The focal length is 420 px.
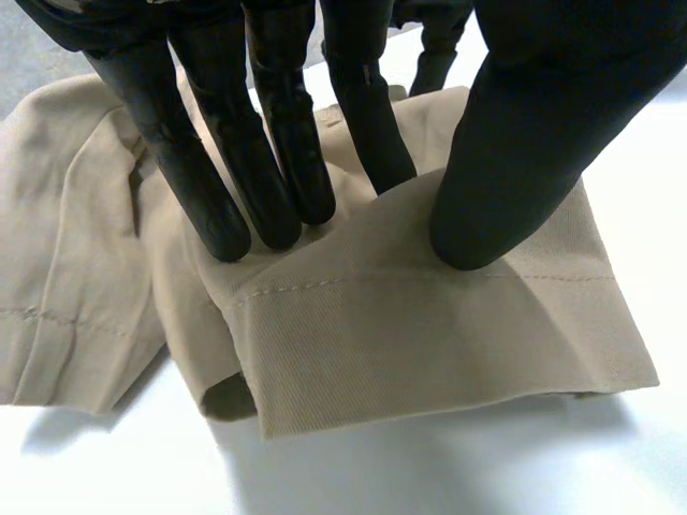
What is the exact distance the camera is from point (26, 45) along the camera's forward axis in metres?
0.592

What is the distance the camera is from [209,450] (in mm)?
152

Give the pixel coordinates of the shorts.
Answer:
(429, 333)

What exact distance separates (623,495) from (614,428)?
0.019 m

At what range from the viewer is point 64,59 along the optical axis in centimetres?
61.7

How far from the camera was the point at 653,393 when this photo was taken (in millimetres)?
131

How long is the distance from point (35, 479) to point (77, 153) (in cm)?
13.3

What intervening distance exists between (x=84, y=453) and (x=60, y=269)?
0.073 meters

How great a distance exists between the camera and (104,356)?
176mm

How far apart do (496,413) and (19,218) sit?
186 millimetres

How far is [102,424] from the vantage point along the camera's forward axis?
173 mm

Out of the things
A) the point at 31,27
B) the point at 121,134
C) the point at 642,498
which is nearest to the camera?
the point at 642,498

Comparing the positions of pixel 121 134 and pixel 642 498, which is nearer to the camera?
pixel 642 498

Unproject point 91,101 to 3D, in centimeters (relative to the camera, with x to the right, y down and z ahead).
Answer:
(-11.5, -7.3, 19.0)

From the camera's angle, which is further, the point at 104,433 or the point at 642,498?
the point at 104,433

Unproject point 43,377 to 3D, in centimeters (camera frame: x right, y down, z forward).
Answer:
(-11.6, 4.5, 16.1)

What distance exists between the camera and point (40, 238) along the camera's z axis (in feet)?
0.530

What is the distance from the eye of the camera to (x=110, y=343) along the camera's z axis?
17.7 cm
